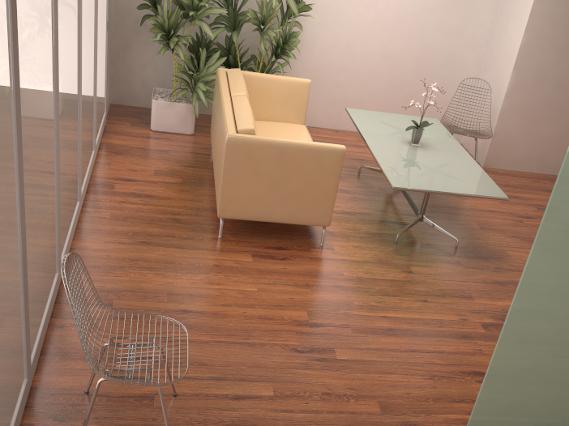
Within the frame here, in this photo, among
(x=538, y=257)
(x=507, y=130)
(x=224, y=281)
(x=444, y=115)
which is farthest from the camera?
(x=444, y=115)

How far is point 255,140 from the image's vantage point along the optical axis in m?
5.08

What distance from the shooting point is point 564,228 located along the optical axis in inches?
127

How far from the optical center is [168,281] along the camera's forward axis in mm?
4702

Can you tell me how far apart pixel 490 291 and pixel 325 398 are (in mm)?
1966

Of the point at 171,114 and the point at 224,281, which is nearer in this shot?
the point at 224,281

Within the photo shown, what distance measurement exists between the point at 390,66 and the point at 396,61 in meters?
0.08

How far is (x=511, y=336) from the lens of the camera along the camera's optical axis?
137 inches

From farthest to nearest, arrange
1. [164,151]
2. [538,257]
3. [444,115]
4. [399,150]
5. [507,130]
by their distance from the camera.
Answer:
[444,115]
[507,130]
[164,151]
[399,150]
[538,257]

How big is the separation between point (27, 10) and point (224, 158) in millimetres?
2153

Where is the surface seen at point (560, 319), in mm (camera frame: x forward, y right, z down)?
(3463, 1366, 525)

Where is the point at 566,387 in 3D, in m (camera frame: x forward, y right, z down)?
(3.67, 1.50, 0.92)

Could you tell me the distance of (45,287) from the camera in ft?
12.9

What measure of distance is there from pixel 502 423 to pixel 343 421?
0.87 metres

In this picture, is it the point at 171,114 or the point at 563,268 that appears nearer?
the point at 563,268

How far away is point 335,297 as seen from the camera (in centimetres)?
483

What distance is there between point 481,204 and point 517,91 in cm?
143

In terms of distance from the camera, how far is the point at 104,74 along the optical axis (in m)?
6.83

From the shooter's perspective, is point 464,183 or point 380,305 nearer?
point 380,305

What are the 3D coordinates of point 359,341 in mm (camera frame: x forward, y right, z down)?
(4392, 467, 799)

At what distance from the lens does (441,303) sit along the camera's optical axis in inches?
196

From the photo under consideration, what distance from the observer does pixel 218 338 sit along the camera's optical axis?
4.20m

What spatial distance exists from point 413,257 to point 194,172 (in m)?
2.12
